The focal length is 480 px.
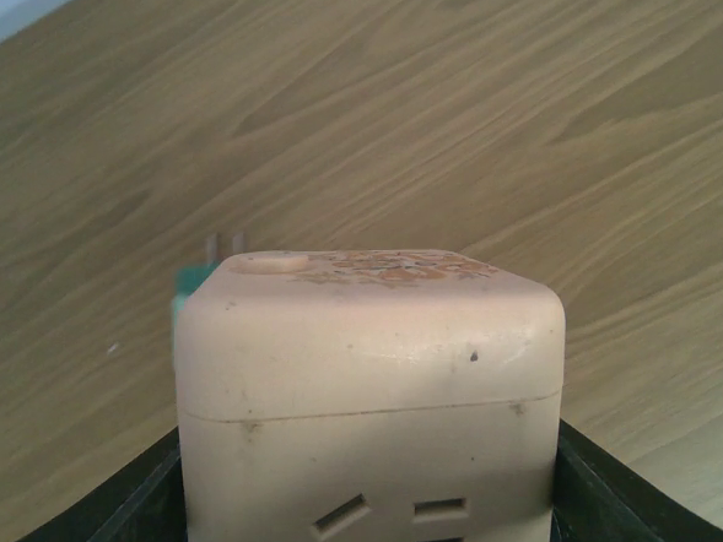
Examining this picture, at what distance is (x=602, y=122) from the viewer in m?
0.226

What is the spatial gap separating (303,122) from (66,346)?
16.3 cm

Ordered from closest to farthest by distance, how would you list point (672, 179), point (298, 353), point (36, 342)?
point (298, 353) → point (672, 179) → point (36, 342)

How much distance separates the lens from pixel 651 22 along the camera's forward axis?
0.760ft

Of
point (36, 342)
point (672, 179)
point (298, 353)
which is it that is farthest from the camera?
point (36, 342)

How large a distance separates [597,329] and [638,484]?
159 mm

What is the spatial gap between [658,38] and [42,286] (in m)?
0.330

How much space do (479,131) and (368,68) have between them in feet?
0.215

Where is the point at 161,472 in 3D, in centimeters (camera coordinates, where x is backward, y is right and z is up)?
(-7.1, -3.0, -3.0)

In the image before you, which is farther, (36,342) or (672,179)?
(36,342)

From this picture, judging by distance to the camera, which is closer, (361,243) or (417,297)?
(417,297)

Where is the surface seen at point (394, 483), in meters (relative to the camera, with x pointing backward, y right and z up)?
(-0.069, 0.005, -0.031)

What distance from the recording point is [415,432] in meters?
0.068

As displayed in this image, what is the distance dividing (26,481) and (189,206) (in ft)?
0.502

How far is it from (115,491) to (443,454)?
0.153 feet

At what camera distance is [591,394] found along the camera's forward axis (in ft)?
0.676

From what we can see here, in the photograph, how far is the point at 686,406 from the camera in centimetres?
20.0

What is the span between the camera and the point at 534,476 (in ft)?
0.244

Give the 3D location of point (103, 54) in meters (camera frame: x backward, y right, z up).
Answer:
(-0.266, -0.142, 0.119)

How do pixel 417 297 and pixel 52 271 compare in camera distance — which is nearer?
pixel 417 297

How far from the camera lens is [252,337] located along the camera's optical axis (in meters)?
0.063

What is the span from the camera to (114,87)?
26.1 centimetres

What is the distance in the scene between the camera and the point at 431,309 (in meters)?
0.068
